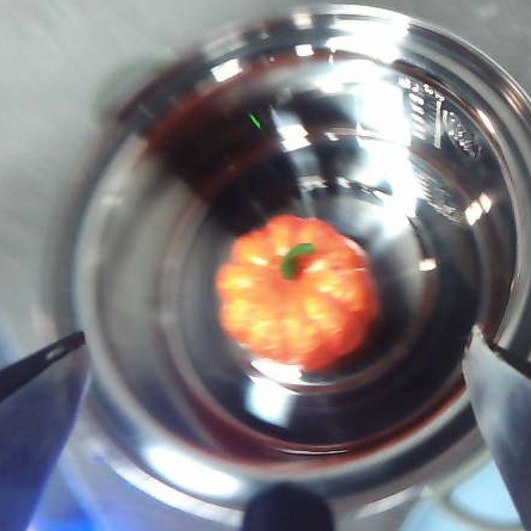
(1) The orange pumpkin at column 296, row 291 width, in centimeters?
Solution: About 9.1 centimeters, judging by the image.
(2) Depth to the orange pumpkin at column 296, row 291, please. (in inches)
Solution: 11.0 inches or so.
